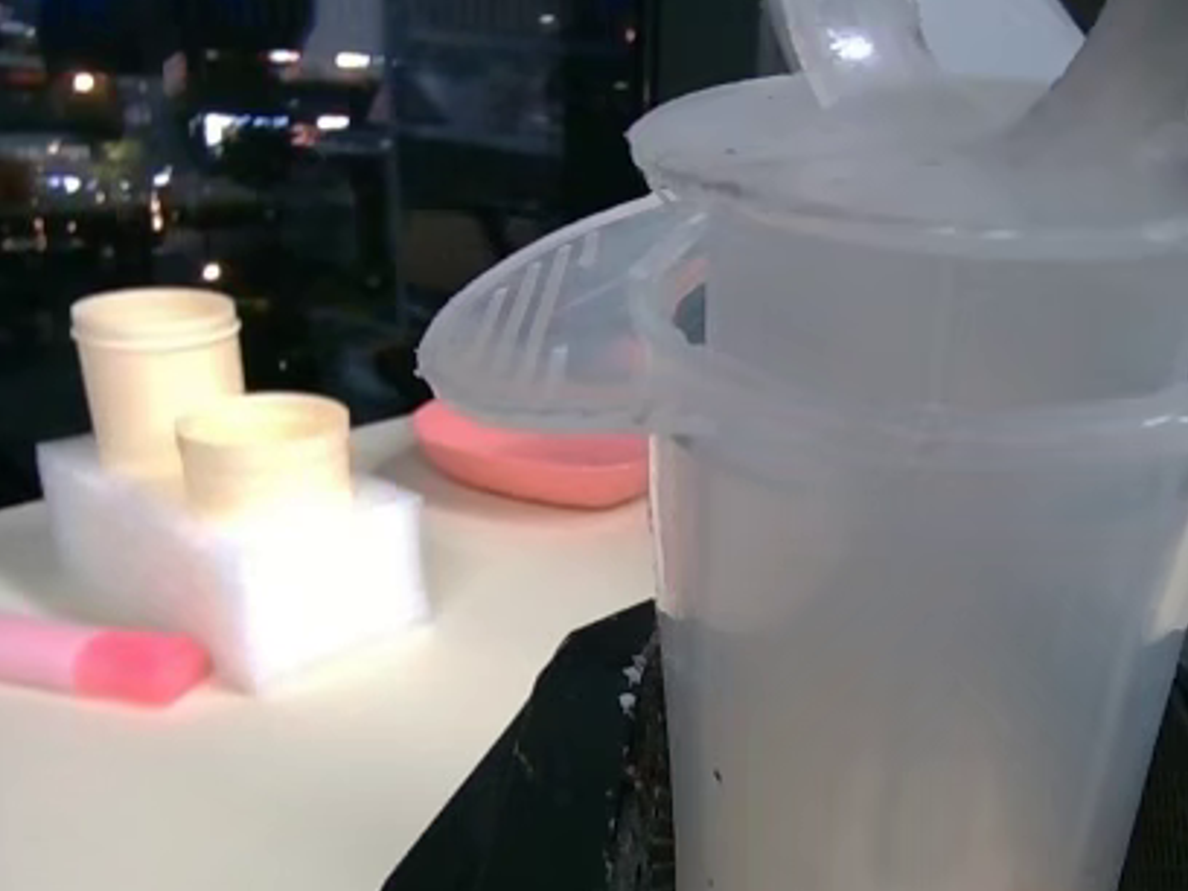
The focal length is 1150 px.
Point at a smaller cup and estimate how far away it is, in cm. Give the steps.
Location: (260, 449)
Endpoints: (183, 463), (347, 441)
Span in pixels = √((347 - 183)² + (463 - 441)²) = 165 px
Real span ≈ 5.6 cm
Distance from the camera = focal length × real span / span in pixels = 1150 × 5.6 / 165 = 39.0 cm
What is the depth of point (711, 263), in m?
0.070
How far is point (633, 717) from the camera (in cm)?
7.5
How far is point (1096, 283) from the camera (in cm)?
6.3
